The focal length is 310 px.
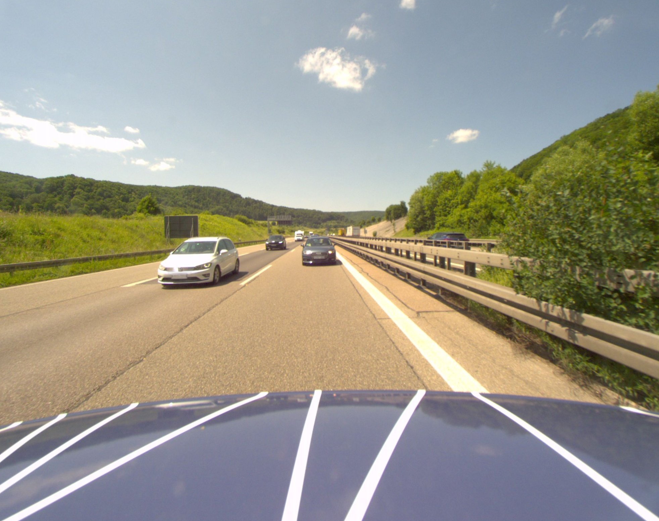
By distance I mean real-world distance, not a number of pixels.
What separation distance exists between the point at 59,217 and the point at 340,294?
92.1ft

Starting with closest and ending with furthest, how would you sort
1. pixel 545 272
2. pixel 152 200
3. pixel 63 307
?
pixel 545 272
pixel 63 307
pixel 152 200

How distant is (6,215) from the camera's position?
17.5m

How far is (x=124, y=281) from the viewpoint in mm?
12145

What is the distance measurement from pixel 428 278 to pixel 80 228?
1050 inches

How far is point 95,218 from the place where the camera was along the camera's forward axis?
2467cm

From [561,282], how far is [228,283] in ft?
32.5

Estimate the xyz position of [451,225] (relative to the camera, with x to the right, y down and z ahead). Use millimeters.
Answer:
(20701, -6153, 52715)

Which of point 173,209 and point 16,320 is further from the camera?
point 173,209

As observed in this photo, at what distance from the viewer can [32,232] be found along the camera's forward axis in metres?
17.5

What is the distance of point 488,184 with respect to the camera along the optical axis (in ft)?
155

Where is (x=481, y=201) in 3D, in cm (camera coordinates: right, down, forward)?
(2099, -822, 4283)

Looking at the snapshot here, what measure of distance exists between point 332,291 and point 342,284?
1.34 metres

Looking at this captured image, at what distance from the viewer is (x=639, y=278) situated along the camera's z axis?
2.49 metres

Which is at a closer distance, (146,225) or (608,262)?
(608,262)

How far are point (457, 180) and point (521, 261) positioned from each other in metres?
65.4

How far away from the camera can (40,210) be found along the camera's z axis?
63.2 ft

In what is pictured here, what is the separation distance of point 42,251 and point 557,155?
40785 millimetres

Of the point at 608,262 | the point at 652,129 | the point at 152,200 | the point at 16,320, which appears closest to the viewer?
the point at 608,262

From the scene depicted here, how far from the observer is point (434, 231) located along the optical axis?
60020 mm

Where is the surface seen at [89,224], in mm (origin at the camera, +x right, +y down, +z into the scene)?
(-19392, -2905, 23782)

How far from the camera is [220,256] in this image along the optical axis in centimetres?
1029

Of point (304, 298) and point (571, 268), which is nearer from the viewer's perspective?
point (571, 268)
